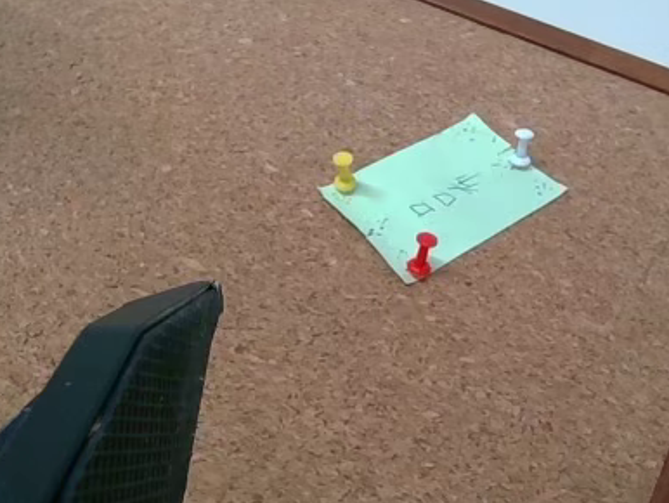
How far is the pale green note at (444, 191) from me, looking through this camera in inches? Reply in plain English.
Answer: Around 9.3 inches.
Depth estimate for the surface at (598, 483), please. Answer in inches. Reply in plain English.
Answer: I'd say 6.5 inches.
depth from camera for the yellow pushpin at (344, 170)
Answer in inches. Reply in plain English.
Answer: 9.0 inches from the camera.
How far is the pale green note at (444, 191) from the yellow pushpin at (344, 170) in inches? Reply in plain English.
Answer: 1.4 inches
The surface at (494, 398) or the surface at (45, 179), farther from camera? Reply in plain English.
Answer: The more distant is the surface at (45, 179).
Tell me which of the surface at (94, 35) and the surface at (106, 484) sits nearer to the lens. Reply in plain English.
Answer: The surface at (106, 484) is the nearer one.
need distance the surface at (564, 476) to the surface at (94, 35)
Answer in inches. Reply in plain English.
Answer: roughly 10.0 inches
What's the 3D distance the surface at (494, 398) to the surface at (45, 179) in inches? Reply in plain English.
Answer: approx 6.4 inches
